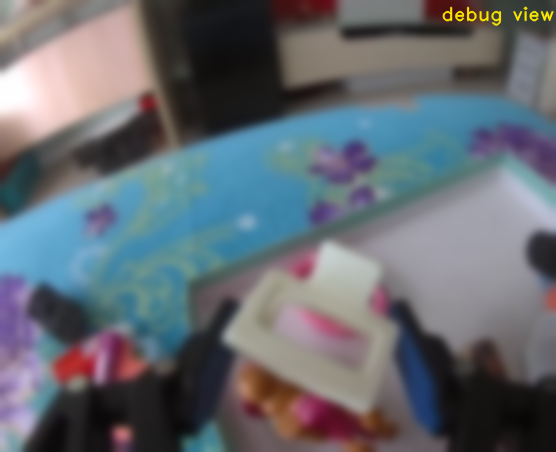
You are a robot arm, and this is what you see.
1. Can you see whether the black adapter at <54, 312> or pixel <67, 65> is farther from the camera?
Pixel <67, 65>.
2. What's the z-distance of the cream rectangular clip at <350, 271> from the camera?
4.2 inches.
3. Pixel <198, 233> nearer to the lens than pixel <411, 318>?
No.
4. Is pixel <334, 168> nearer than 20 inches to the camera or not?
Yes.
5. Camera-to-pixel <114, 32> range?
37.5 inches.
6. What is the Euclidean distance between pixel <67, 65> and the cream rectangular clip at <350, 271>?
55.7 inches.
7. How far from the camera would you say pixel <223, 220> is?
10.3 inches.
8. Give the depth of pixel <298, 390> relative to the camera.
5.2 inches.
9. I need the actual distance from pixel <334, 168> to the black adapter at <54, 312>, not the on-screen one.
10.8 inches.
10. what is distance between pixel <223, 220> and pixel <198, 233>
0.9 inches.
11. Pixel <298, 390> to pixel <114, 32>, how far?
53.0 inches.
